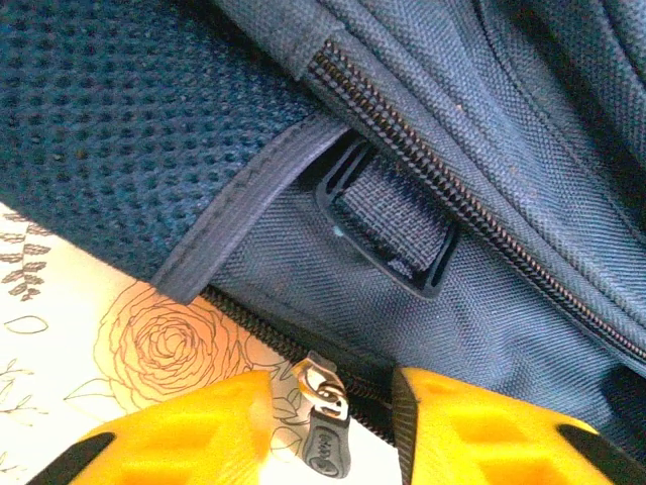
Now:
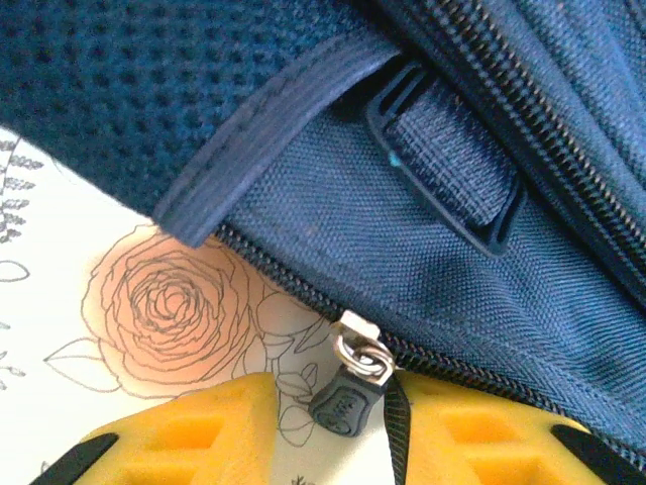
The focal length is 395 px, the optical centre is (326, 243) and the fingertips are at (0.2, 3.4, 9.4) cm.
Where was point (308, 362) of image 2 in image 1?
[292, 387]
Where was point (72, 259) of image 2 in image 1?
[83, 310]
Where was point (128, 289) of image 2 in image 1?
[133, 333]
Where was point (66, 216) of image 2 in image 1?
[77, 274]
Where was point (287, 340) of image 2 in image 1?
[273, 369]
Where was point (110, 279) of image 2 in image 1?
[117, 325]
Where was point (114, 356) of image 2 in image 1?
[123, 392]
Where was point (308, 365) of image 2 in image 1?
[292, 390]
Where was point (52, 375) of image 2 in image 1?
[72, 412]
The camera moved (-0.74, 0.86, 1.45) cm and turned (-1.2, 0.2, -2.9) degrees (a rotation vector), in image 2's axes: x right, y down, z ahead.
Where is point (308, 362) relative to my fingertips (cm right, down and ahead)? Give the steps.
Match in image 1: (292, 387)
Lens distortion: small
Corrected for the turn = (292, 387) rotated by (1.2, -0.2, 2.9) degrees = (284, 376)
Shift in x = 284 − 308 = -24 px
Pixels from centre = 284 − 326 = -42 px
Depth = (focal length × move right − pixels from centre × move ahead) / shift = (395 × (-0.74) − (-42) × 1.45) / (-24) = (-292.3 − (-60.9)) / (-24) = -231.4 / (-24) = 9.6 cm
Right of the camera = (x − centre x) × depth / focal length = (308 − 326) × 9.6 / 395 = -0.4 cm
Down from the camera = (y − centre y) × depth / focal length = (362 − 243) × 9.6 / 395 = 2.9 cm
Offset = (right, down, depth) − fingertips = (-0.4, 2.9, 9.6) − (0.2, 3.4, 9.4) = (-0.6, -0.5, 0.2) cm
Between the fingers? yes
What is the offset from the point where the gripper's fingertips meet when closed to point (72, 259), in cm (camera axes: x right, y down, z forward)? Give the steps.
Match in image 1: (83, 310)
Lens distortion: small
Corrected for the turn = (83, 310) rotated by (1.2, -0.2, 2.9) degrees = (79, 289)
Shift in y = 289 − 259 = 30 px
Pixels from centre = 289 − 243 = 46 px
Depth = (focal length × move down − pixels from centre × move ahead) / shift = (395 × 0.86 − 46 × 1.45) / 30 = (339.7 − 66.7) / 30 = 273 / 30 = 9.1 cm
Right of the camera = (x − centre x) × depth / focal length = (72 − 326) × 9.1 / 395 = -5.9 cm
Down from the camera = (y − centre y) × depth / focal length = (259 − 243) × 9.1 / 395 = 0.4 cm
Offset = (right, down, depth) − fingertips = (-5.9, 0.4, 9.1) − (0.2, 3.4, 9.4) = (-6.1, -3.0, -0.3) cm
Between the fingers? no
